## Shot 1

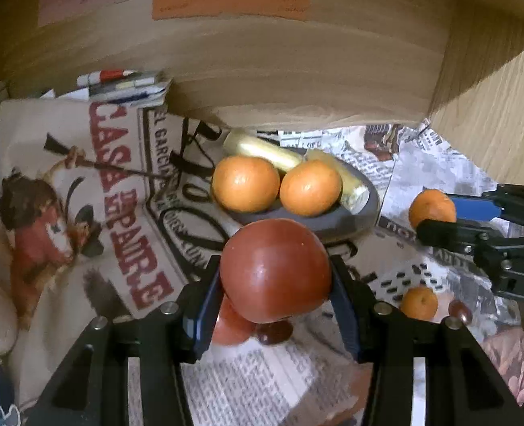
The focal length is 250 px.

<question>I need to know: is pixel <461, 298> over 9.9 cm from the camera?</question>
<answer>Yep.</answer>
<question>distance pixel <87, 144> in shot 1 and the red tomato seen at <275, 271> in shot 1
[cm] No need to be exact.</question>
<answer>Roughly 21 cm in a straight line.</answer>
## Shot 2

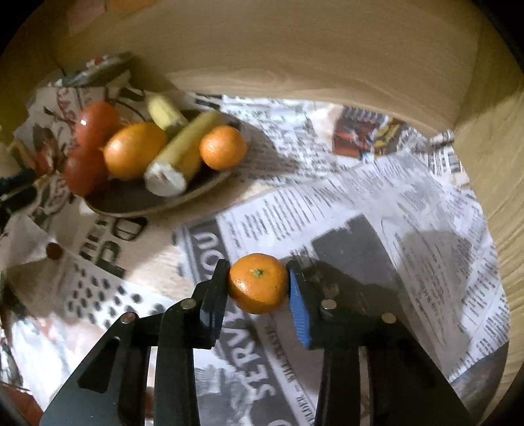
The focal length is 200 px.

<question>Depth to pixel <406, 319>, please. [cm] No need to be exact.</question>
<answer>10 cm, roughly.</answer>
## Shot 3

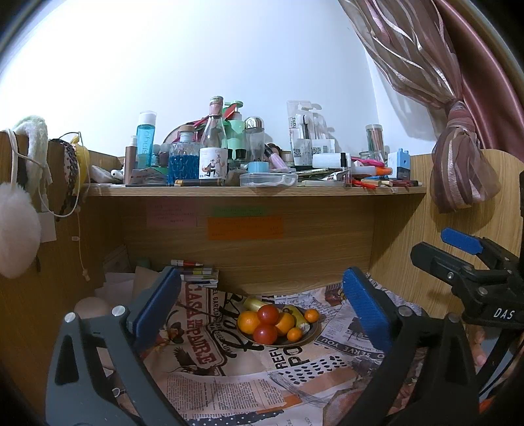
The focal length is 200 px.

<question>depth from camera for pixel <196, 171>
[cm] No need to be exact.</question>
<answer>Roughly 33 cm.</answer>
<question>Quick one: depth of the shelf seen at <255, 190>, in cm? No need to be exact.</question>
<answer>Depth: 31 cm.</answer>
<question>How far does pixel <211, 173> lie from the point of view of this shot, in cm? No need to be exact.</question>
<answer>32 cm.</answer>
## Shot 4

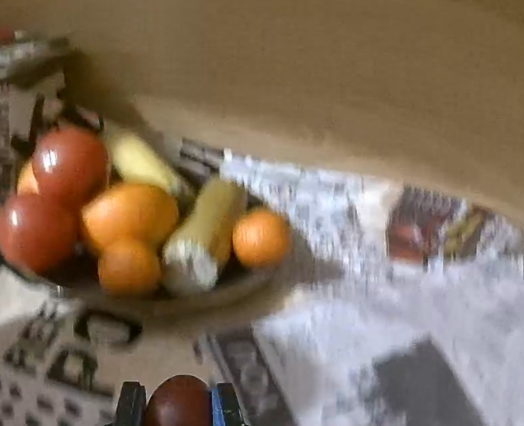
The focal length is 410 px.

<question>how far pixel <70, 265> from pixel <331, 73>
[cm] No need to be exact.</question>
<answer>Roughly 26 cm.</answer>
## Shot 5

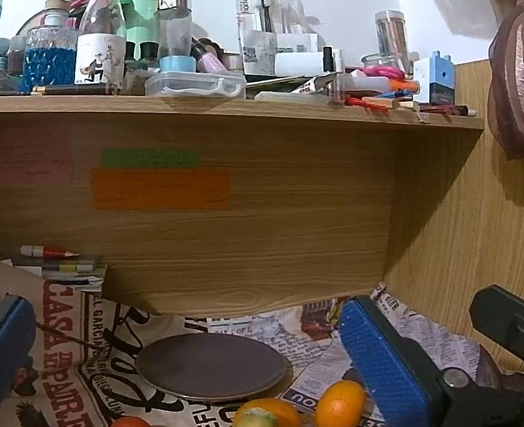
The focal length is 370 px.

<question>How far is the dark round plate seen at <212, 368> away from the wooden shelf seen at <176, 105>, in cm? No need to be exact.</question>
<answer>Roughly 34 cm in a straight line.</answer>
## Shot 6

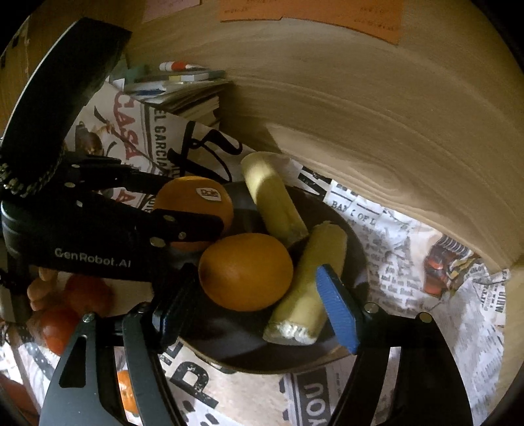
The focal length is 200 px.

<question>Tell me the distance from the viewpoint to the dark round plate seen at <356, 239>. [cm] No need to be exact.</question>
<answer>The depth is 19 cm.</answer>
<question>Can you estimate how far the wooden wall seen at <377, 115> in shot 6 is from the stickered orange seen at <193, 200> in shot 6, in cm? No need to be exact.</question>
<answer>roughly 19 cm</answer>
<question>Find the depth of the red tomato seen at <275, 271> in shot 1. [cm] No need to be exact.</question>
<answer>Close to 9 cm.</answer>
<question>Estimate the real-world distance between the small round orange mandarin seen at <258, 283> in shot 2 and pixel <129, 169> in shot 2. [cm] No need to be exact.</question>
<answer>Best guess: 14 cm.</answer>
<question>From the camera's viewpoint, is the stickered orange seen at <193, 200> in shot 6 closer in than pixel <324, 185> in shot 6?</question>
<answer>Yep.</answer>
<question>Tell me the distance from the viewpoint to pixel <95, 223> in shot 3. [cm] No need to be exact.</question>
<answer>That's 34 cm.</answer>
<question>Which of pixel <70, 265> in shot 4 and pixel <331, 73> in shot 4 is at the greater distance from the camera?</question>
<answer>Pixel <331, 73> in shot 4 is more distant.</answer>
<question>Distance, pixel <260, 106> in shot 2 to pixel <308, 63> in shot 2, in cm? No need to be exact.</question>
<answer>About 9 cm.</answer>
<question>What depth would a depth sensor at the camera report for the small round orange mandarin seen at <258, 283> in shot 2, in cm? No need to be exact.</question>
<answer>Roughly 10 cm.</answer>
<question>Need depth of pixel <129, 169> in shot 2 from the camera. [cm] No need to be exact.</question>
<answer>14 cm, roughly.</answer>
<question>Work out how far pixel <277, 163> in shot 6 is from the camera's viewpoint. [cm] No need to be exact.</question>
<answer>Roughly 23 cm from the viewpoint.</answer>
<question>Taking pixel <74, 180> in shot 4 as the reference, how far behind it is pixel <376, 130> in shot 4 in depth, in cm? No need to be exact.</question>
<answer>14 cm more distance.</answer>
